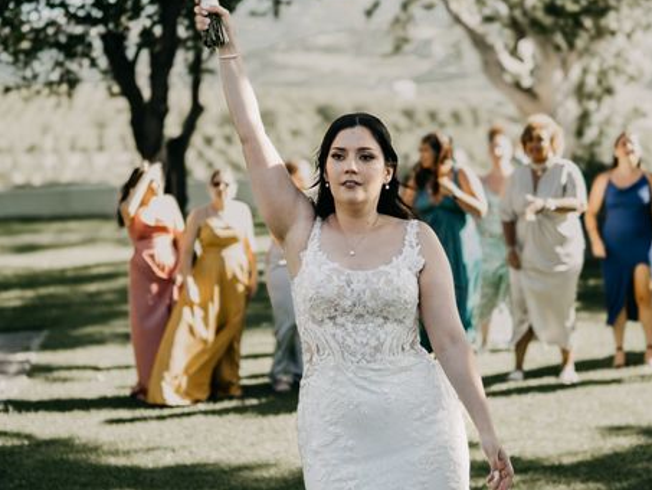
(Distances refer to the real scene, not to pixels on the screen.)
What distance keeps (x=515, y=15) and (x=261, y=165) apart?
22451 millimetres

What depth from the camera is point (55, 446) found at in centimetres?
912

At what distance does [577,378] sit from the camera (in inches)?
436

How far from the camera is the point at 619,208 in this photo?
1140 cm

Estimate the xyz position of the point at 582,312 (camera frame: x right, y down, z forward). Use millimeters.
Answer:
(3158, 825, 15682)

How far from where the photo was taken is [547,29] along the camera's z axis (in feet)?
82.3

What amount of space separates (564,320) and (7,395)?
4966 mm

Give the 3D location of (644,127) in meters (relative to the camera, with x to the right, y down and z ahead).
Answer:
(11.36, -4.18, 45.63)

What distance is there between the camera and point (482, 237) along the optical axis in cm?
1316

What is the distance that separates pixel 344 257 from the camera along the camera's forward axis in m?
4.20

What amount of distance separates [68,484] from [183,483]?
733mm

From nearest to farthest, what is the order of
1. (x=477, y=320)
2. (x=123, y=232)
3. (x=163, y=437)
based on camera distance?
(x=163, y=437), (x=477, y=320), (x=123, y=232)

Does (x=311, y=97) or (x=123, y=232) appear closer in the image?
(x=123, y=232)

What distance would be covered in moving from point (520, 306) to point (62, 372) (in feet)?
15.0

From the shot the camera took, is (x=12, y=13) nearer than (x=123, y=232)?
Yes

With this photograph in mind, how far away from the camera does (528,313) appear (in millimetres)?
11150

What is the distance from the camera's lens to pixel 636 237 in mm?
11339

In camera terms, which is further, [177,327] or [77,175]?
[77,175]

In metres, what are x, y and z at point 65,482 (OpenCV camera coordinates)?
(-1.65, 1.50, 8.02)

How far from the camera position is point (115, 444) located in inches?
360

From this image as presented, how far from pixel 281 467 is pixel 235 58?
4263mm

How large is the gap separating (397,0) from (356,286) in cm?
2696

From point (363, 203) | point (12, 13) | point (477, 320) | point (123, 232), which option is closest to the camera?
point (363, 203)
